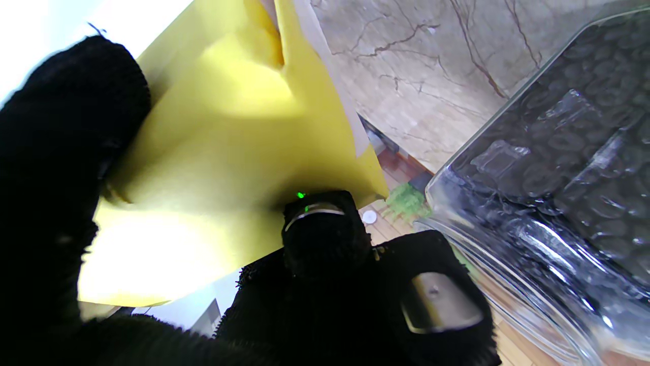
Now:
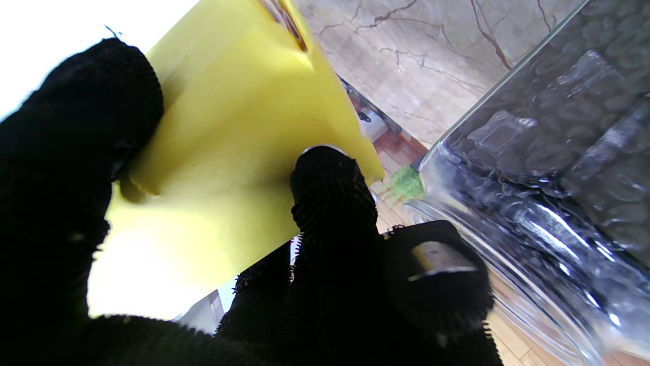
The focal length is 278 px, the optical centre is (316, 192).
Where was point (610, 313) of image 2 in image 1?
[603, 315]
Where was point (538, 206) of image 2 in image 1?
[535, 222]
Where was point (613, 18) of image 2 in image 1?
[591, 61]
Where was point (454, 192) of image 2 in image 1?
[460, 211]
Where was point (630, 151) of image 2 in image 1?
[609, 176]
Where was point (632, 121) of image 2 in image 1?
[610, 151]
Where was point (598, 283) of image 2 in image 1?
[591, 289]
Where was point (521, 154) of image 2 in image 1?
[518, 178]
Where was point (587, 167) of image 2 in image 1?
[575, 189]
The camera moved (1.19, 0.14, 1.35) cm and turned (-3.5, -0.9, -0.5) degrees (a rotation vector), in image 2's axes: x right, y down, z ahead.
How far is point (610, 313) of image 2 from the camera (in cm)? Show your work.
In image 1: (603, 315)
Lens distortion: too large to triangulate
Estimated depth ~ 8.4 cm
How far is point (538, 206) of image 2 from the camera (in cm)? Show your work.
In image 1: (535, 222)
Lens distortion: small
With the camera's turn undone = (535, 222) rotated by (3.5, 0.9, 0.5) degrees = (541, 207)
Parallax in x = 541 - 538 = 3 px, too small to triangulate
Estimated depth ~ 8.7 cm
